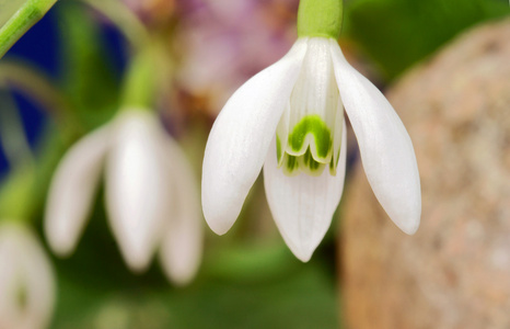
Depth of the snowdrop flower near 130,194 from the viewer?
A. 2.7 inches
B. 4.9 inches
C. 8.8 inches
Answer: B
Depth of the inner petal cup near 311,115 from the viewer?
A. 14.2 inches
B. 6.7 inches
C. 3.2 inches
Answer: C
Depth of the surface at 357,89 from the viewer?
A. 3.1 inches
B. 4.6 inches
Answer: A
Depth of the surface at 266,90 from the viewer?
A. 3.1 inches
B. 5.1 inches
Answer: A
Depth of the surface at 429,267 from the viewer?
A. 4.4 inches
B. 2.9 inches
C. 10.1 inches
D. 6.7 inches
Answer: A
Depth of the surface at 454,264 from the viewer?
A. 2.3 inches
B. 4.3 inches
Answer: B
